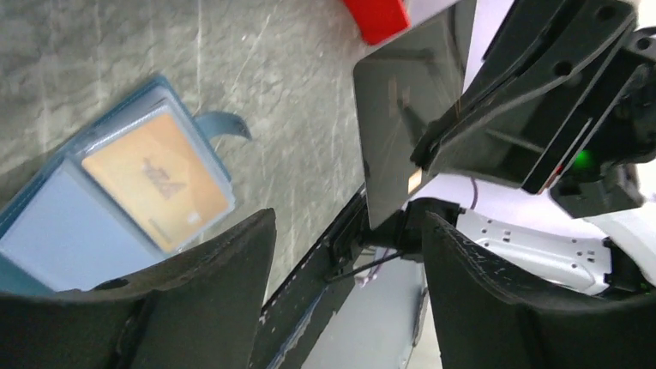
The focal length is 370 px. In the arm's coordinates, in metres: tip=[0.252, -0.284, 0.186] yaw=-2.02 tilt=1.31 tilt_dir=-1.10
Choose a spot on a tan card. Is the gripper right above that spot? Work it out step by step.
Tan card: pixel (150, 171)
Where the gripper would land: (102, 199)
Offset right in the picture ~ 0.024 m
Offset up in the picture ~ 0.017 m
Picture right, in the arm's axes = (cos(yaw), sin(yaw)) = (cos(-2.02), sin(-2.02)) = (-0.434, -0.901)
Picture up, in the arm's axes = (-sin(yaw), cos(yaw)) = (0.901, -0.434)
Move = offset right * picture right + offset up * picture up = 0.024 * (-0.434, -0.901) + 0.017 * (0.901, -0.434) = (0.005, -0.029) m
New position = tip + move = (0.252, -0.284) + (0.005, -0.029) = (0.257, -0.313) m
Length of the move = sqrt(0.005**2 + (-0.029)**2) = 0.029 m
Lined up (within 0.02 m)? 0.029 >= 0.02, so no
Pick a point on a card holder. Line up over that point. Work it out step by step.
Card holder: pixel (127, 193)
Where the gripper would land: (102, 199)
Offset right in the picture ~ 0.014 m
Offset up in the picture ~ 0.003 m
Picture right, in the arm's axes = (cos(yaw), sin(yaw)) = (cos(-2.02), sin(-2.02)) = (-0.434, -0.901)
Picture up, in the arm's axes = (-sin(yaw), cos(yaw)) = (0.901, -0.434)
Move = offset right * picture right + offset up * picture up = 0.014 * (-0.434, -0.901) + 0.003 * (0.901, -0.434) = (-0.003, -0.014) m
New position = tip + move = (0.252, -0.284) + (-0.003, -0.014) = (0.249, -0.298) m
Length of the move = sqrt((-0.003)**2 + (-0.014)**2) = 0.014 m
Lined up already (within 0.02 m)? 0.014 < 0.02, so yes
